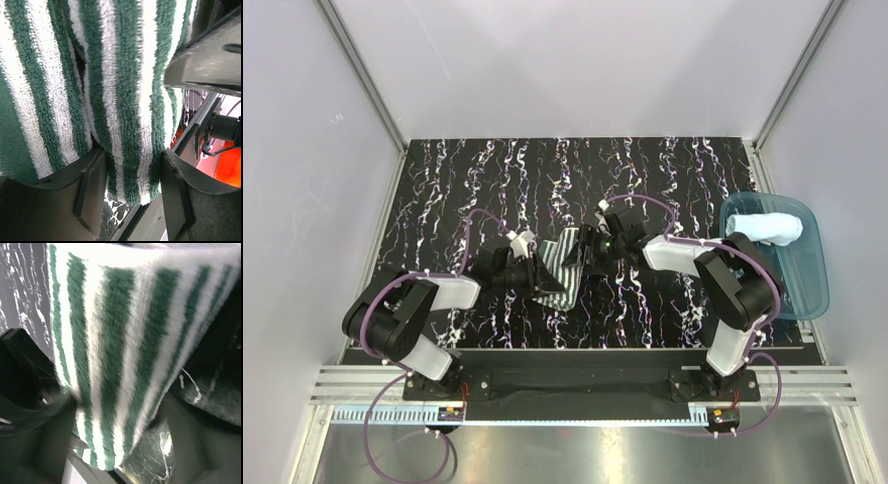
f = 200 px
Exercise: find the lateral displacement from the fingertips to the towel near (x=119, y=100). Give it in centimetres. Number only. Count right as positive.
-0.7

